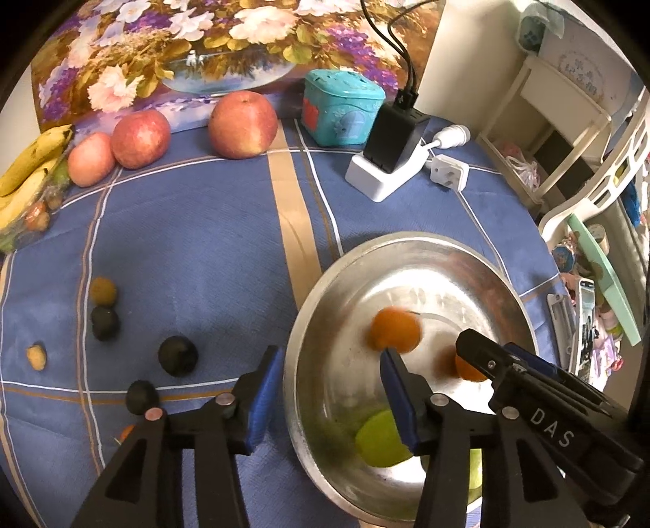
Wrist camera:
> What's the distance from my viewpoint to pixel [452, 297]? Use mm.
212
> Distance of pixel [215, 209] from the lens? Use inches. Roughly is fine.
8
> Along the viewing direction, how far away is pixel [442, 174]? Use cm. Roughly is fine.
27
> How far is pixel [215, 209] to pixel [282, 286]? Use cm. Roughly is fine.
10
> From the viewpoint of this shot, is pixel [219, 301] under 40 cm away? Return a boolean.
true
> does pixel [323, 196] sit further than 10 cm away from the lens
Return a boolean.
true
